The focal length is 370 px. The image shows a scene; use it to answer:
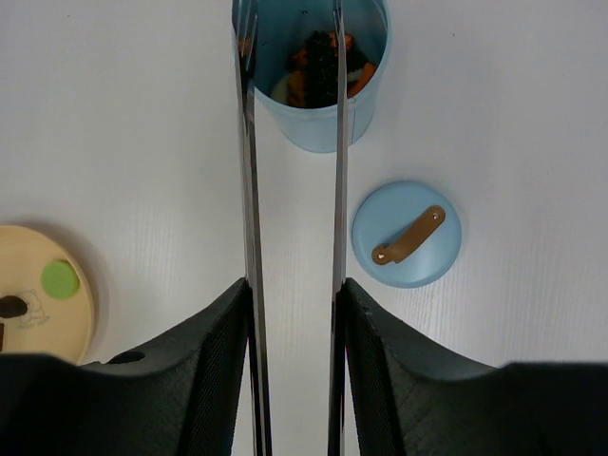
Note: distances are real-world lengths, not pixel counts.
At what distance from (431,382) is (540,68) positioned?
43.0 cm

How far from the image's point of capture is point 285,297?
0.405 meters

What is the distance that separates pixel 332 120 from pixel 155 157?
0.786 feet

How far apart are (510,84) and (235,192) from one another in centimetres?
30.5

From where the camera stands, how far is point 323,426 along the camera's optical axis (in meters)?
0.405

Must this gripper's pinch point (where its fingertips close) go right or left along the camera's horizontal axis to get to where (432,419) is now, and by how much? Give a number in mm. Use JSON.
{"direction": "right", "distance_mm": 22}

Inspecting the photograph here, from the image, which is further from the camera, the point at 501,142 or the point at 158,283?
the point at 158,283

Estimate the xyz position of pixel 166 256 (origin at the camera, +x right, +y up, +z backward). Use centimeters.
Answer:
(-15.4, -2.8, -41.8)

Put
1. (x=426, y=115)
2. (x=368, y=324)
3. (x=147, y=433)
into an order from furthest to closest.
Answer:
1. (x=426, y=115)
2. (x=368, y=324)
3. (x=147, y=433)

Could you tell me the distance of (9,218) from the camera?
1.433 ft

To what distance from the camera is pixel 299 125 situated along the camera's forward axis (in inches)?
11.22

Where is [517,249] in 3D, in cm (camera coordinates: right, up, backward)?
(21.8, -1.8, -37.7)

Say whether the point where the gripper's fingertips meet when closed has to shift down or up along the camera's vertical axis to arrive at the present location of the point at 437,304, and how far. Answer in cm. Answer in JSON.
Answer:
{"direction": "down", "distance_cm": 5.6}

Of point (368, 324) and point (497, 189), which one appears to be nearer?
point (368, 324)

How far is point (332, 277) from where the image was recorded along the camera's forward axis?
393 millimetres

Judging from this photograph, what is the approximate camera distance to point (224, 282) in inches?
16.21

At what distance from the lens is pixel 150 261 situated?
42.0 centimetres

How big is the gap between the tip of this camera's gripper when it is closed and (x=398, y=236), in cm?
23.8

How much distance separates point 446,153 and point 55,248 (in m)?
0.442

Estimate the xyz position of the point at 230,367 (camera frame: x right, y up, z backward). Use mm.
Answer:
(-19, -36, -98)

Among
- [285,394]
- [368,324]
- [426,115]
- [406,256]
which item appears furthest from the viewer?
[285,394]

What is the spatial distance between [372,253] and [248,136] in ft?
0.595

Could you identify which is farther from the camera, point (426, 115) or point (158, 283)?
point (158, 283)

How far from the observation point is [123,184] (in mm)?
420

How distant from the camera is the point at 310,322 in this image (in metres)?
0.403

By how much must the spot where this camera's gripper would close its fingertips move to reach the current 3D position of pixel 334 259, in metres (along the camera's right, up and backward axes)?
(0.037, -0.010, -0.248)

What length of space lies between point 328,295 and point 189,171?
0.670ft
